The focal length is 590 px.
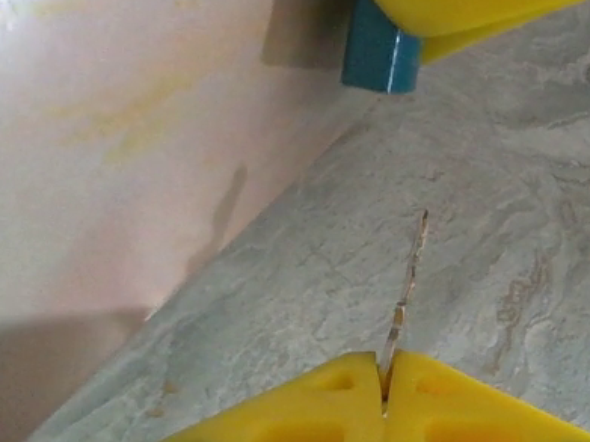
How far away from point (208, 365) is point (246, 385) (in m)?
0.013

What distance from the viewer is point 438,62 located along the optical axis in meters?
0.315

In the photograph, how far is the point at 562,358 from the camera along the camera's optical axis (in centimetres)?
25.4

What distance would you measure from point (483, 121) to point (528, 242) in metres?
0.071

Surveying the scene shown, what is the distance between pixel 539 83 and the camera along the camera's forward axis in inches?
13.86

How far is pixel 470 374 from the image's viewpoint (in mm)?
230

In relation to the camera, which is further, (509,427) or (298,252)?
(298,252)

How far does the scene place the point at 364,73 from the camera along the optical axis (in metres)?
0.088

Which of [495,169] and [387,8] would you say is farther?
[495,169]

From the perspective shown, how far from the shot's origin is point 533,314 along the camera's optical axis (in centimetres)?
25.9

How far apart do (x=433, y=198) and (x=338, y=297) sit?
7.5cm

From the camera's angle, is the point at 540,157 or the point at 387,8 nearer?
the point at 387,8

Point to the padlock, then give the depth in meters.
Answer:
(381, 59), 0.086 meters

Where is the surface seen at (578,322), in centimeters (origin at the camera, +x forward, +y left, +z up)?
(26.9, -13.4, -4.8)

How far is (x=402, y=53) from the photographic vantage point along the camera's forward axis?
0.280ft

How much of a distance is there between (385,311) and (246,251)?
5.8cm

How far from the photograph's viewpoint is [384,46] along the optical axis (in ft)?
0.281

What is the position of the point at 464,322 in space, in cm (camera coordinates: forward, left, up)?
(24.0, -6.9, -4.2)

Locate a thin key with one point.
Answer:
(406, 288)
